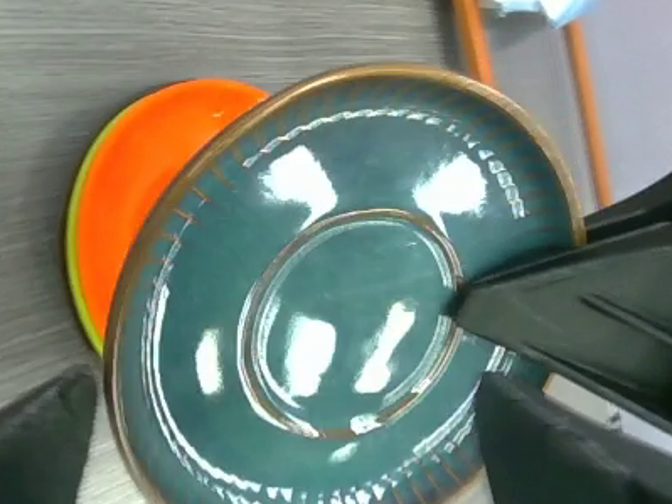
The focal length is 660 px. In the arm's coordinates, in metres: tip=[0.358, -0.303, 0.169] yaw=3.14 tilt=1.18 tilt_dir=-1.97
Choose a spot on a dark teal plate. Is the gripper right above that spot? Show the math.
Dark teal plate: pixel (292, 373)
Spot straight below the gripper: (218, 384)
Gap right in the picture: about 0.023 m
Gap up in the picture: about 0.004 m
Picture right, in the arm's axes = (cos(yaw), sin(yaw)) = (cos(3.14), sin(3.14)) = (-1.000, 0.002)
Picture up, in the arm's axes = (-sin(yaw), cos(yaw)) = (-0.002, -1.000)
Move = gap right * picture right + gap up * picture up = 0.023 * (-1.000, 0.002) + 0.004 * (-0.002, -1.000) = (-0.023, -0.004) m
Target = tip + move = (0.358, -0.303) + (-0.023, -0.004) = (0.335, -0.307) m
Length of the move = sqrt((-0.023)^2 + (-0.004)^2) = 0.023 m
Lined up (within 0.02 m)? 0.023 >= 0.02, so no
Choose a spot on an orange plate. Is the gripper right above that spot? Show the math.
Orange plate: pixel (149, 142)
Spot straight below the gripper: (218, 384)
Gap right in the picture: about 0.031 m, ignoring height (the point only appears left of the landing spot because of the viewpoint)
Gap up in the picture: about 0.100 m
Picture right, in the arm's axes = (cos(yaw), sin(yaw)) = (cos(3.14), sin(3.14)) = (-1.000, 0.002)
Picture up, in the arm's axes = (-sin(yaw), cos(yaw)) = (-0.002, -1.000)
Move = gap right * picture right + gap up * picture up = 0.031 * (-1.000, 0.002) + 0.100 * (-0.002, -1.000) = (-0.031, -0.100) m
Target = tip + move = (0.358, -0.303) + (-0.031, -0.100) = (0.327, -0.403) m
Length of the move = sqrt((-0.031)^2 + (-0.100)^2) = 0.105 m
Lined up (within 0.02 m)? 0.105 >= 0.02, so no
